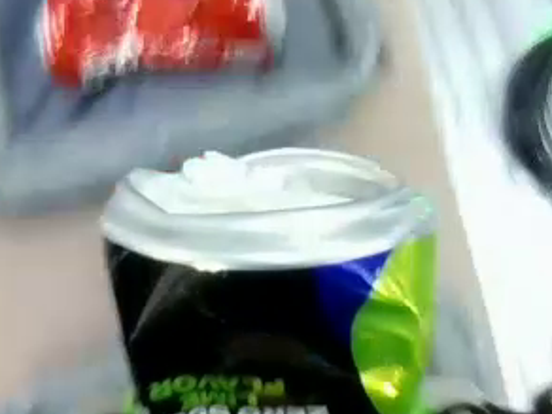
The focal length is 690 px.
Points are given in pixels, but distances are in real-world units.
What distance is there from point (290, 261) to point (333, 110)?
0.216 metres

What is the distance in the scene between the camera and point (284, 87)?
14.68 inches

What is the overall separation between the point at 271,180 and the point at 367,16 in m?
0.218

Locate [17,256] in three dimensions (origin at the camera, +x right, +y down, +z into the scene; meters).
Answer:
(-0.142, 0.028, 0.359)

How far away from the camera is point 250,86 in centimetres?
37.3

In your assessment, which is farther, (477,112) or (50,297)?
(477,112)

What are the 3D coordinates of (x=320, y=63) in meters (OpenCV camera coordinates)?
(0.025, -0.079, 0.373)

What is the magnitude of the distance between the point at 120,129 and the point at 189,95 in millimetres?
43

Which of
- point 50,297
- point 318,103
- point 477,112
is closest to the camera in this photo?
point 318,103

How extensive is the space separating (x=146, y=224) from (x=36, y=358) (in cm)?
27.5

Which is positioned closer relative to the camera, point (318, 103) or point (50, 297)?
point (318, 103)

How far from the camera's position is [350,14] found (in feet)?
1.050

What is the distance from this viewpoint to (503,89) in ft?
1.754

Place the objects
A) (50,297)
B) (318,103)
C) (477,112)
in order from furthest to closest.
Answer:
(477,112)
(50,297)
(318,103)

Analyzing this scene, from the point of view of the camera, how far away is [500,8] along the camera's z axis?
544mm

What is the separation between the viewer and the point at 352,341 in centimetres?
10.5

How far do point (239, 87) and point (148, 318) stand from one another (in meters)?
0.277

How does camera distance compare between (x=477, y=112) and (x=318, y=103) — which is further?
(x=477, y=112)

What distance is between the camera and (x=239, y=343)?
105mm

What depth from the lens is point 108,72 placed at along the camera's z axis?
34.7 cm

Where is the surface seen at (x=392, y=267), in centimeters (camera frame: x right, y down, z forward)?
(1.9, 1.0, 10.8)

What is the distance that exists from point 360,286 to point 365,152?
0.276m

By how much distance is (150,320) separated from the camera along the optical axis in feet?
0.354
